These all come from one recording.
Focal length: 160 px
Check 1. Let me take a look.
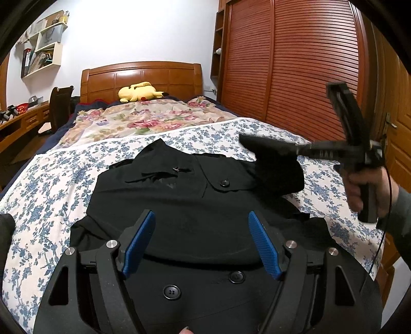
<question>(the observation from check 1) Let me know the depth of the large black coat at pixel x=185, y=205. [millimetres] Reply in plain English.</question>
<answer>313 millimetres from the camera.</answer>
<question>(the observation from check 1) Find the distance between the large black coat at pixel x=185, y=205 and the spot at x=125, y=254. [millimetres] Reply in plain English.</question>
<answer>About 247 millimetres apart.</answer>
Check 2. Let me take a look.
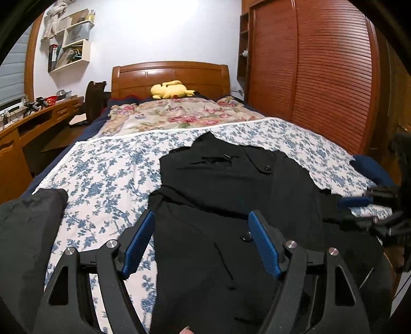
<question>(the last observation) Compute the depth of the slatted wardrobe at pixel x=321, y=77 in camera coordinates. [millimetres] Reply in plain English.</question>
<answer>I'd say 661 millimetres.</answer>
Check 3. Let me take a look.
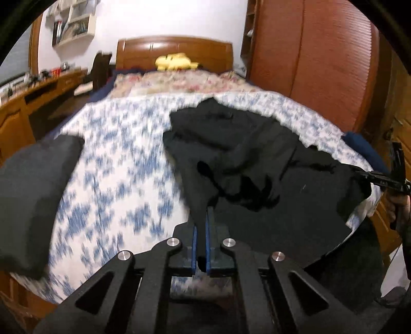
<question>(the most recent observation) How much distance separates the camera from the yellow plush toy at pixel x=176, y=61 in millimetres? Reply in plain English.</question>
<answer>Depth: 1352 millimetres.</answer>
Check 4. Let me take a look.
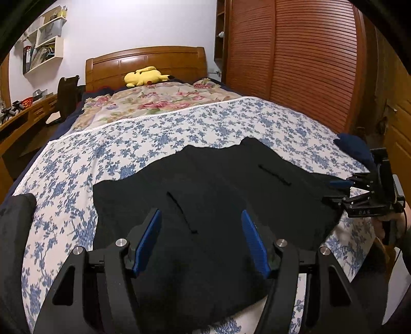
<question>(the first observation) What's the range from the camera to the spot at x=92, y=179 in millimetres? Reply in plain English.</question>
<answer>About 361 millimetres from the camera.</answer>
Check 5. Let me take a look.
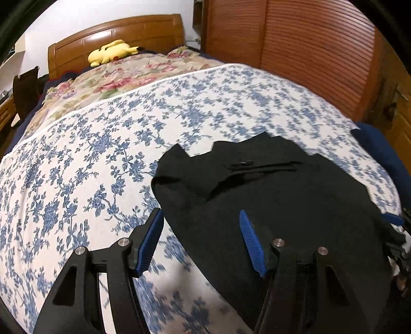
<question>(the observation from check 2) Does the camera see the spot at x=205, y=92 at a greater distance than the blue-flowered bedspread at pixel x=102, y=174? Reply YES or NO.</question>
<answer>YES</answer>
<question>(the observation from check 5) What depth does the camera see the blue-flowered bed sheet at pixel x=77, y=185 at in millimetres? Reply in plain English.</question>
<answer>206 millimetres, roughly.</answer>
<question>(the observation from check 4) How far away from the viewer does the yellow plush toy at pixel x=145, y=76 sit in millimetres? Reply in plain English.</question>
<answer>I'd estimate 1284 millimetres.</answer>
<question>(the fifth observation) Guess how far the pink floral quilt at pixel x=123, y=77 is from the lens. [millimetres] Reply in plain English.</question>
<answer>680 millimetres.</answer>
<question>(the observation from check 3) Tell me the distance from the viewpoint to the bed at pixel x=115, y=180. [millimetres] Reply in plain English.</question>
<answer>Roughly 267 millimetres from the viewpoint.</answer>
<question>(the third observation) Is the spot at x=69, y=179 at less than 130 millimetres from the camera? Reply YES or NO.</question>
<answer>NO</answer>
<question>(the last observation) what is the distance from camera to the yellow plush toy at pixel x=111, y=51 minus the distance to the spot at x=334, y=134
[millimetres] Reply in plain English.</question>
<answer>It's 536 millimetres farther away.</answer>
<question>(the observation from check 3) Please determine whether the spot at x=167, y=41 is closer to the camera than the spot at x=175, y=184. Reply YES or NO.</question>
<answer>NO</answer>
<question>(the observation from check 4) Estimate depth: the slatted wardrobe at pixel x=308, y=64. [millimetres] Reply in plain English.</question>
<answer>That's 610 millimetres.</answer>
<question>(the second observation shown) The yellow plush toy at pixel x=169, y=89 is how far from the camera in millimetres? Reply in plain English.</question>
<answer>I'd estimate 1443 millimetres.</answer>
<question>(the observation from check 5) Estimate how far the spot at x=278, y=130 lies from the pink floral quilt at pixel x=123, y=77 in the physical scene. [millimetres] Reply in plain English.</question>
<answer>Best guess: 825 millimetres.</answer>
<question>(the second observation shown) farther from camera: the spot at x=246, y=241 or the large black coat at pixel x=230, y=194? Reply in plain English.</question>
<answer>The large black coat at pixel x=230, y=194 lies farther out.</answer>
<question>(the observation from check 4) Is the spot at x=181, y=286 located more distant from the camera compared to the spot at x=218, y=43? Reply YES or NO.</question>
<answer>NO</answer>
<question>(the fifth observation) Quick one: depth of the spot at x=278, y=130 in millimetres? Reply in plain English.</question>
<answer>It's about 321 millimetres away.</answer>
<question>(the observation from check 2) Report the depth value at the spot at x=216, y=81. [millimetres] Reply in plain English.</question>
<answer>1690 millimetres from the camera.</answer>
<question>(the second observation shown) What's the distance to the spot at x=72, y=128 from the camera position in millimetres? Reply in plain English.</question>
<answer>Looks like 1035 millimetres.</answer>
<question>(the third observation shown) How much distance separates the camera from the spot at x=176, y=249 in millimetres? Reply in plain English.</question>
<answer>Its depth is about 72 millimetres.</answer>
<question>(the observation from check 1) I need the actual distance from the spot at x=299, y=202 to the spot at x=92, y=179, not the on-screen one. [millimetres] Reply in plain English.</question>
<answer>I'd say 555 millimetres.</answer>
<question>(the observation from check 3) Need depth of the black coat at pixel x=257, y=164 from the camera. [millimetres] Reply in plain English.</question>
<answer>Close to 309 millimetres.</answer>
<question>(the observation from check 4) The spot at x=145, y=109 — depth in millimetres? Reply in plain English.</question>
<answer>Around 759 millimetres.</answer>
